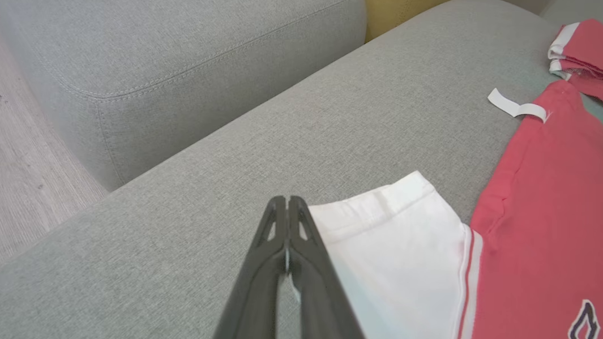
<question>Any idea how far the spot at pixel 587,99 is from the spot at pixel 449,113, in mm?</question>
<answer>About 208 mm.</answer>
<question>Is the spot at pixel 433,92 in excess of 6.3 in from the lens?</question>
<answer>Yes.</answer>
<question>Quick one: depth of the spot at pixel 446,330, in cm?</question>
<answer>It's about 17.3 cm away.</answer>
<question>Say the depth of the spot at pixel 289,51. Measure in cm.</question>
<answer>Approximately 44.3 cm.</answer>
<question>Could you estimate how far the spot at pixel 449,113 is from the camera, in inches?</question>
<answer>11.4 in.</answer>
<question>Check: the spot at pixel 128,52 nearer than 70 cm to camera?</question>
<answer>Yes.</answer>
